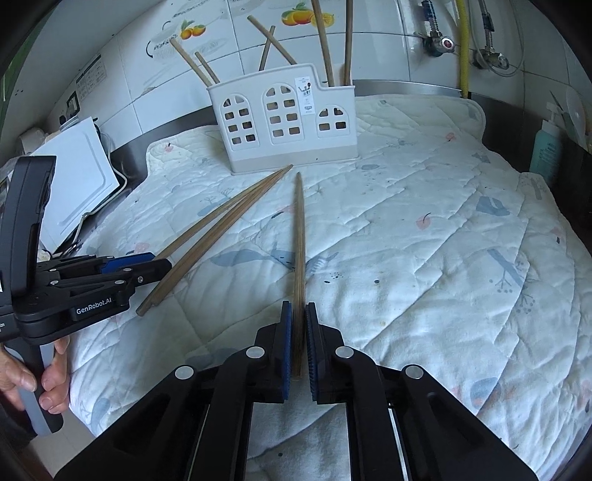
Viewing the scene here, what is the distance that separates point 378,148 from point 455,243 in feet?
0.78

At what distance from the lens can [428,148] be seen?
317mm

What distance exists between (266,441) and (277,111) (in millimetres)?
318

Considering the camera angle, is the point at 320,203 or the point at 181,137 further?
the point at 181,137

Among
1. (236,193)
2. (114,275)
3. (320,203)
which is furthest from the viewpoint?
(236,193)

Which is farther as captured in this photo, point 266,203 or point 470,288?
point 266,203

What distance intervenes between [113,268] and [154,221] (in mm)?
128

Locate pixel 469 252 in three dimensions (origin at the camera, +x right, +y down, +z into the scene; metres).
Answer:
(0.133, 0.007, 0.137)

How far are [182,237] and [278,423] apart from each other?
196 mm

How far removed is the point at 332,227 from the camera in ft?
0.62

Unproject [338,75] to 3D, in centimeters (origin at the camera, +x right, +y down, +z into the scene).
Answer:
(6.1, -23.9, 26.1)

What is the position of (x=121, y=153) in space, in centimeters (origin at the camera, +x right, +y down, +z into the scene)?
(-52.7, -27.1, 50.5)

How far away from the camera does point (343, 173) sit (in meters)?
0.27

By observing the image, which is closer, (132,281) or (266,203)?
(132,281)

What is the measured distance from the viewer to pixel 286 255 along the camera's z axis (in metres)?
0.17

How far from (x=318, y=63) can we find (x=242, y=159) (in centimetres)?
26.0

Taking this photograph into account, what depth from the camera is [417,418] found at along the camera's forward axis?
1.67 inches

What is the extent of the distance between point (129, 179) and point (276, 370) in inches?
29.04

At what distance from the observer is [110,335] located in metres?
0.13

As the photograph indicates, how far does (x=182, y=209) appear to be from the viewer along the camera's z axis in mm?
272

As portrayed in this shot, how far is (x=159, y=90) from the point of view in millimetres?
396

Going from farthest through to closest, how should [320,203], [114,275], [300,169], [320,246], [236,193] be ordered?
[300,169]
[236,193]
[320,203]
[320,246]
[114,275]

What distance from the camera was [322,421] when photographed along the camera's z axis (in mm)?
80
